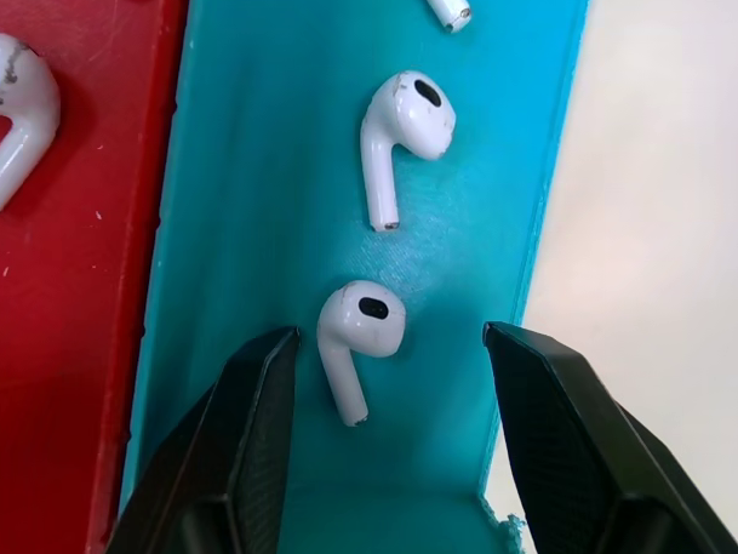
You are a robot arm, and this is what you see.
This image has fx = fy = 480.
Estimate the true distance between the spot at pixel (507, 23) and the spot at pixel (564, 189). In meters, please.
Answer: Approximately 0.043m.
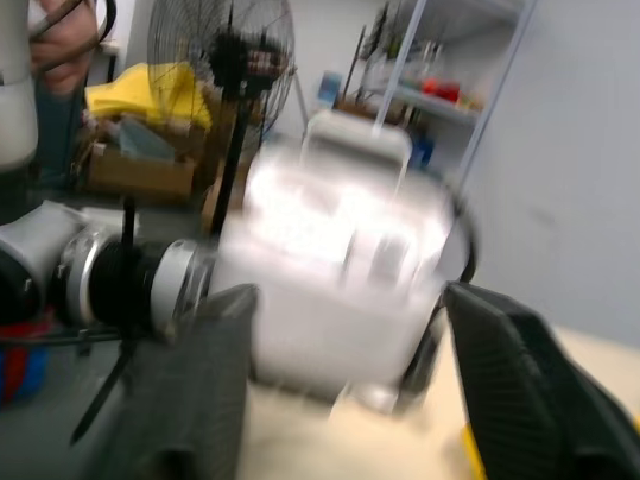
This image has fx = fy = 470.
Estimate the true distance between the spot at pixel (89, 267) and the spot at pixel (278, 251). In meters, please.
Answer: Approximately 0.214m.
